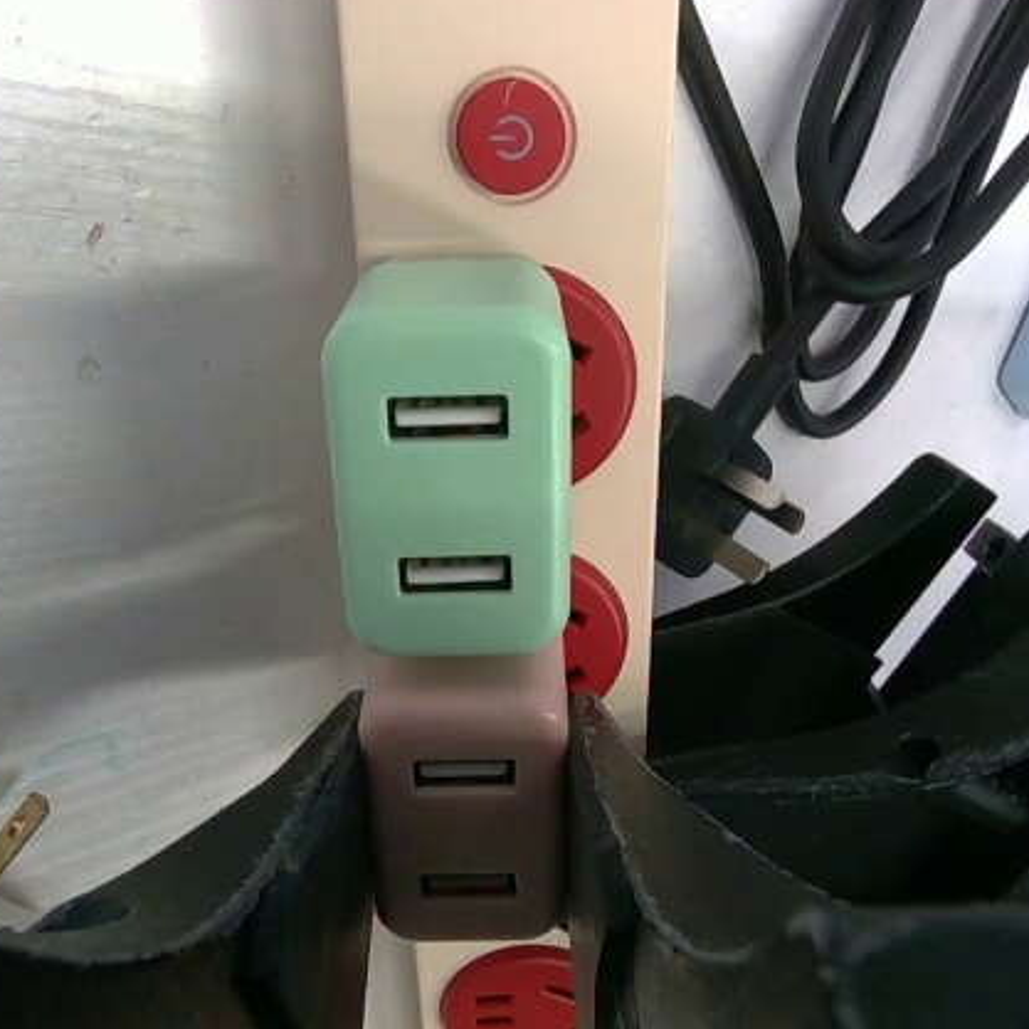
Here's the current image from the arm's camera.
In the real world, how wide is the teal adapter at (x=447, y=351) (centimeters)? 2.6 cm
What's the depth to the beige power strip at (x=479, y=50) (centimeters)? 11.6 cm
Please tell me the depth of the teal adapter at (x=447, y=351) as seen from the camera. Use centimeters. 10.0 cm
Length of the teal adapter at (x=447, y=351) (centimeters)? 4.7 cm
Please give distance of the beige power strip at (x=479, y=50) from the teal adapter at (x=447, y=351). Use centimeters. 4.3 cm
